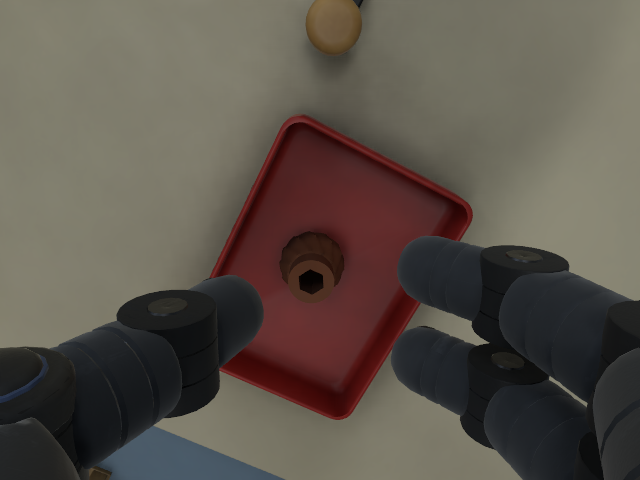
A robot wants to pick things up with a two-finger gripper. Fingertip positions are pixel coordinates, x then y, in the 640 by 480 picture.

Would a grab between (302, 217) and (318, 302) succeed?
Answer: Yes

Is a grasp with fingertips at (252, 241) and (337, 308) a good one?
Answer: Yes

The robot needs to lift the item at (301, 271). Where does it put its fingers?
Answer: [[301, 210], [321, 308]]

